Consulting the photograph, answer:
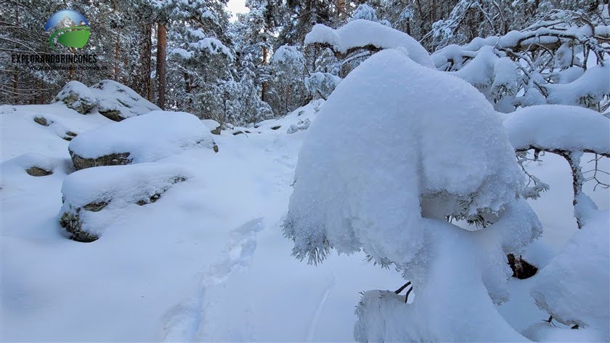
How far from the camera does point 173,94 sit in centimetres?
1759

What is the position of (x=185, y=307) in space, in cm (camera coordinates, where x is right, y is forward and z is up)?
(-132, 276, -150)

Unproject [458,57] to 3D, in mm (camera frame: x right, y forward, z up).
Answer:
(1964, 3205, 1453)

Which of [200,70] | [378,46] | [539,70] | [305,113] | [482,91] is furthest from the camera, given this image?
[305,113]

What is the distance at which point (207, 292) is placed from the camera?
2.96 metres

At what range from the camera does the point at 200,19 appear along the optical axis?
9.73 m

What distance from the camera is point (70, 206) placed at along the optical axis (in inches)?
141

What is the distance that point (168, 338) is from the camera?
8.02ft

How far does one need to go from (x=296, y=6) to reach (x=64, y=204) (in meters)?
10.1

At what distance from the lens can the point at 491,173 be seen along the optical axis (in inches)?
42.0

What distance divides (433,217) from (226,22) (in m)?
13.3

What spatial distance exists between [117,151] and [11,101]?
11.5 m

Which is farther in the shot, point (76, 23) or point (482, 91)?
point (76, 23)

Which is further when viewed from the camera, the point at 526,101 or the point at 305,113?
the point at 305,113

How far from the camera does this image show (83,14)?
10617 mm

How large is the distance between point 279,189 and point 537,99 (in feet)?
15.1

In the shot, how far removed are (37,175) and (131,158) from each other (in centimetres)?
239

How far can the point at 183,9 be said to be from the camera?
906 cm

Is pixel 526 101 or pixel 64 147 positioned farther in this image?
pixel 64 147

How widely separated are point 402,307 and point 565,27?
13.3 ft

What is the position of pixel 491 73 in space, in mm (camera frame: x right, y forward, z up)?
(1916, 2578, 1005)

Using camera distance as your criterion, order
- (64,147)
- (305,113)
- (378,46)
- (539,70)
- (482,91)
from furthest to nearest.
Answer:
(305,113) → (64,147) → (539,70) → (482,91) → (378,46)

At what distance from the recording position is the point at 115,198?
12.4ft
